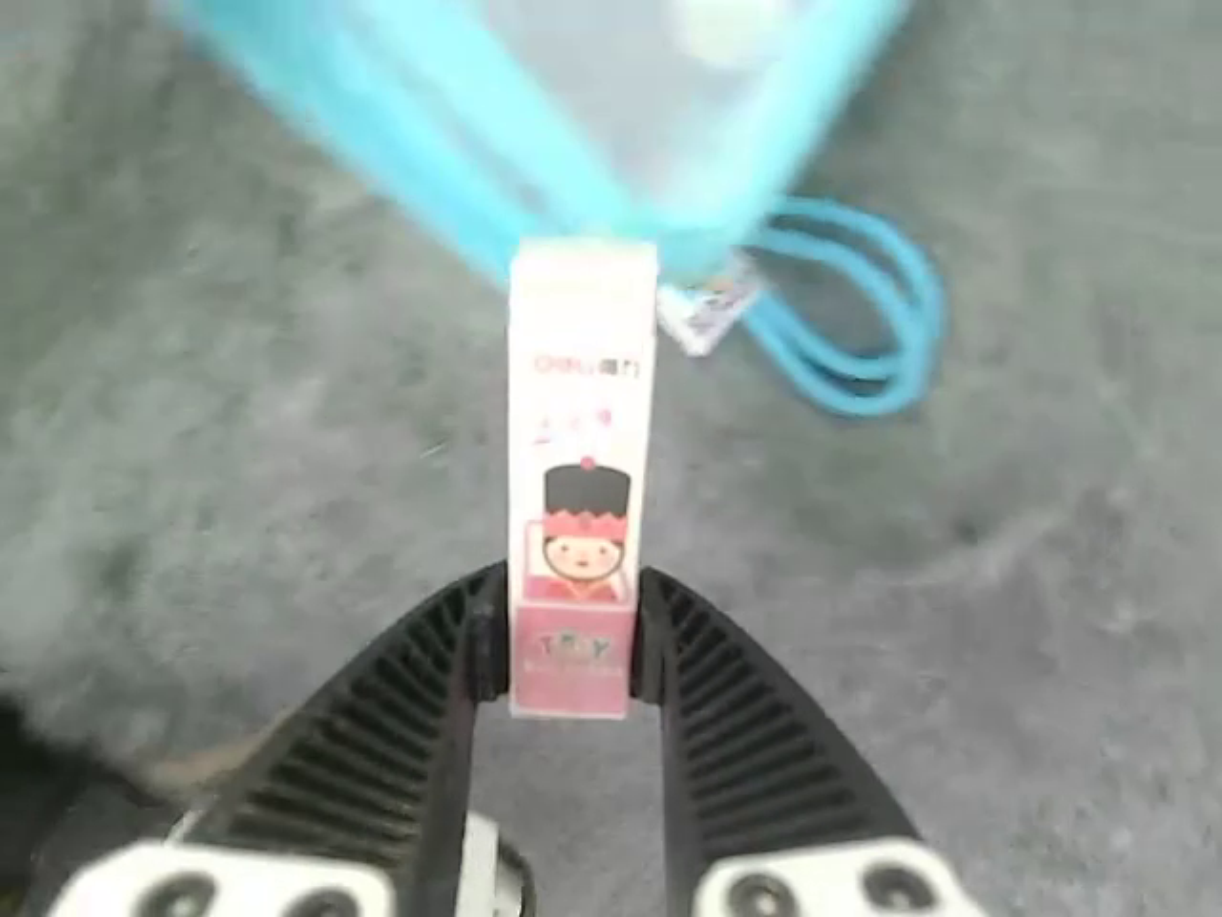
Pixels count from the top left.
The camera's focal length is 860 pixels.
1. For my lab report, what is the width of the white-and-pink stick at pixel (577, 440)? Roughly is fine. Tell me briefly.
About 0.02 m.
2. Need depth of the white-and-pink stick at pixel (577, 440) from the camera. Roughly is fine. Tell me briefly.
The camera is 0.11 m from the white-and-pink stick at pixel (577, 440).
